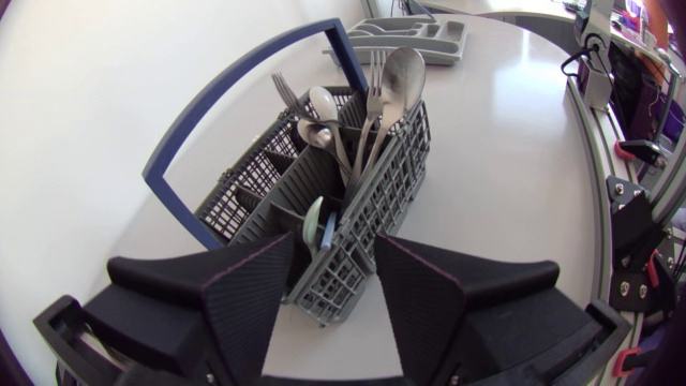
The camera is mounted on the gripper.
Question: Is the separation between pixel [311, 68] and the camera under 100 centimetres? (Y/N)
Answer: Y.

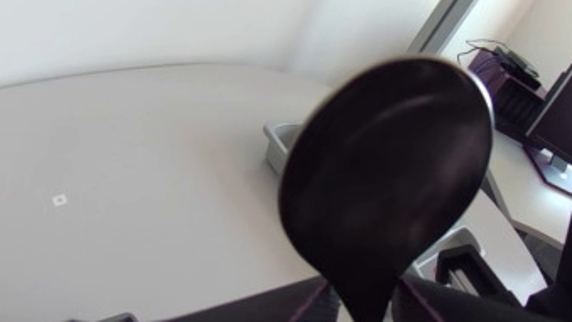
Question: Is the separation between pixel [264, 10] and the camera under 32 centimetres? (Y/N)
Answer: N.

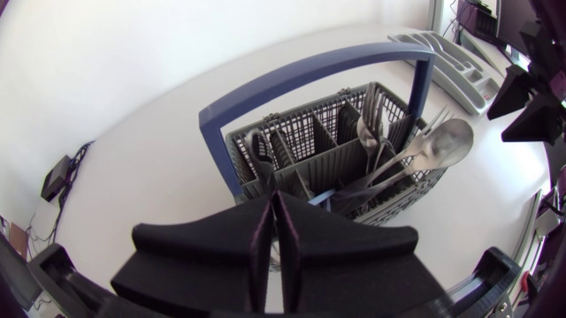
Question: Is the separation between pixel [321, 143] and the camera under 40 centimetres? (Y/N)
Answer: Y.

